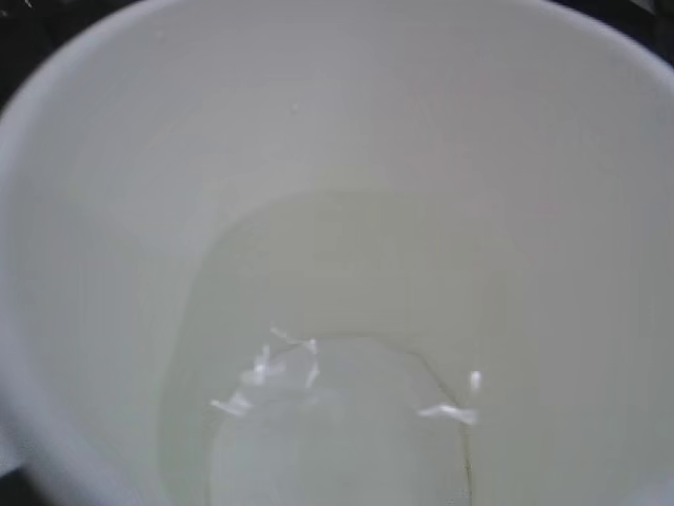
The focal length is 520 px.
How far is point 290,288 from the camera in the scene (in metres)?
0.207

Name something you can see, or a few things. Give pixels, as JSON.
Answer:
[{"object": "water", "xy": [337, 442]}]
